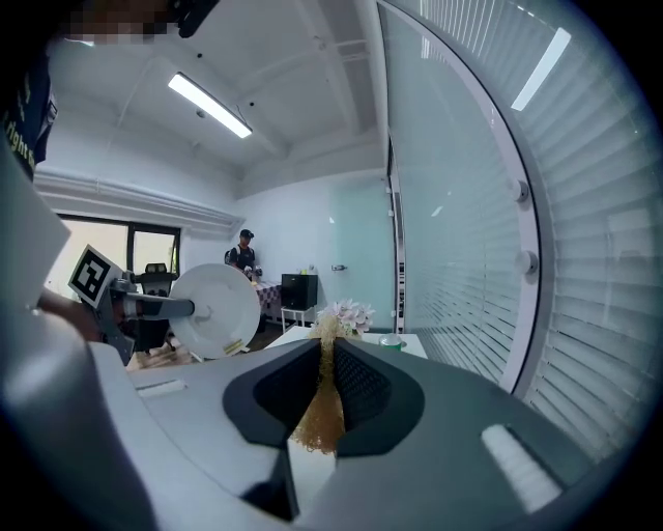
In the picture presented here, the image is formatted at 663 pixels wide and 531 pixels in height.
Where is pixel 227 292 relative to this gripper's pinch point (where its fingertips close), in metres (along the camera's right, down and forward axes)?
(-0.165, -0.001, 0.122)

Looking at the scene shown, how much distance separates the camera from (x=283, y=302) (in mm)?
2185

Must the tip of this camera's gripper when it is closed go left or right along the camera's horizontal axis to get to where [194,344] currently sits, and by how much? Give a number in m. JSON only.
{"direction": "left", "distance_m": 0.207}

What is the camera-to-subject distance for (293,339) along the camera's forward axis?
644 millimetres

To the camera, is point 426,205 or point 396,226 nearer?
point 426,205

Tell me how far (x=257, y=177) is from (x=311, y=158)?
1.28 m

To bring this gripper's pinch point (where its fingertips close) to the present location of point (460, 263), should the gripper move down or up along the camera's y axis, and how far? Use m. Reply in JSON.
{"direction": "up", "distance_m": 0.047}

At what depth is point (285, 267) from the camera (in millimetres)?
2638

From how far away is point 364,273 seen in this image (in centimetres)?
222.2

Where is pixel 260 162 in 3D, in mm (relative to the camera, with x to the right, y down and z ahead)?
(-1559, -2200, 2934)

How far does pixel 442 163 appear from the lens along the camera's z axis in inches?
14.59

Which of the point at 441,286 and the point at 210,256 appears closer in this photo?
the point at 441,286

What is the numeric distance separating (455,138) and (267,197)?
311.2 cm

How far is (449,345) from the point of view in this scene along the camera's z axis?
0.39m

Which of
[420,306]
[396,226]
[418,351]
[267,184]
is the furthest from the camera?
[267,184]

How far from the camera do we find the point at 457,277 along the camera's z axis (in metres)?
0.36

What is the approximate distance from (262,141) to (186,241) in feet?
7.21

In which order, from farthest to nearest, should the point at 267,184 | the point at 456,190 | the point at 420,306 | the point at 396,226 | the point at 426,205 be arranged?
1. the point at 267,184
2. the point at 396,226
3. the point at 420,306
4. the point at 426,205
5. the point at 456,190

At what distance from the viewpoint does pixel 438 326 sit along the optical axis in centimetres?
49.5

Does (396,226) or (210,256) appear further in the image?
(210,256)

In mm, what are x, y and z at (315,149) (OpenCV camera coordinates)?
(-293, -2095, 2546)

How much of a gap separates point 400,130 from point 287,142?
2.71 meters

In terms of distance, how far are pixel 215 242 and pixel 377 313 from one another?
3.30m

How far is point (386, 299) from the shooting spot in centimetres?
212.4

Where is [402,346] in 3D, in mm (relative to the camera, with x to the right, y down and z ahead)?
(274, 327, 526)

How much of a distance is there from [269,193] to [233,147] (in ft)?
4.12

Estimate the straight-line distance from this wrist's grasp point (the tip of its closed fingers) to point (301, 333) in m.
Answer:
0.69
